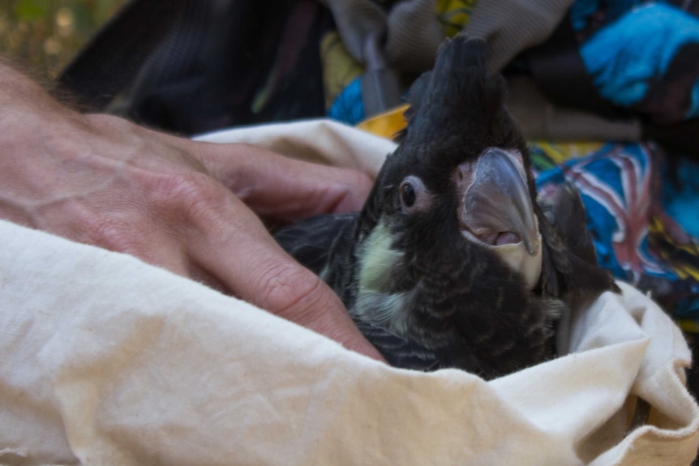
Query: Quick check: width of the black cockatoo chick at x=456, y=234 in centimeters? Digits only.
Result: 13.1
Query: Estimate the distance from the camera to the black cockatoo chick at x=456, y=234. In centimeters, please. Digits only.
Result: 41.8
